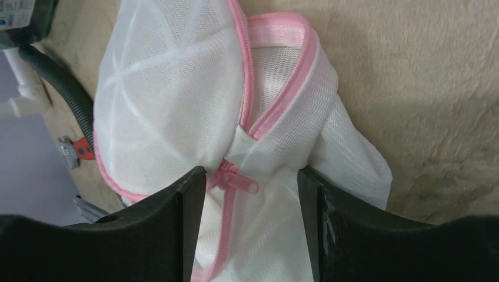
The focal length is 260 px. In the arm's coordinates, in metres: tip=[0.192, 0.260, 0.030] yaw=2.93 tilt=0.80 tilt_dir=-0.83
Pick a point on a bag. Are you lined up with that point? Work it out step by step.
Bag: at (217, 99)
Where the gripper would land, going straight down: (251, 171)
Gap right in the image ≈ -0.009 m
Gap up in the image ≈ 0.044 m
Image right, in the arm's axes = (cos(yaw), sin(yaw)) = (cos(2.93), sin(2.93)) = (-0.978, 0.210)
Image up, in the arm's axes = (-sin(yaw), cos(yaw)) = (-0.210, -0.978)
Move = gap right × image right + gap up × image up = -0.009 × (-0.978, 0.210) + 0.044 × (-0.210, -0.978) = (0.000, -0.045) m
New position = tip + move = (0.192, 0.260) + (0.000, -0.045) = (0.192, 0.215) m
Distance to move = √(0.000² + (-0.045)²) = 0.045 m
Lined up (within 0.02 m)? 0.045 ≥ 0.02, so no
